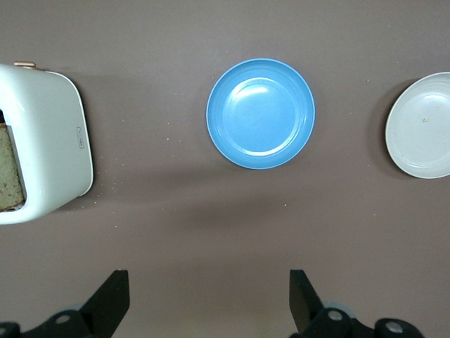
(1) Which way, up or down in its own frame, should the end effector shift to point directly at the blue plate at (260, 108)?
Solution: up
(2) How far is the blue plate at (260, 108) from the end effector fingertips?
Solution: 39.5 centimetres
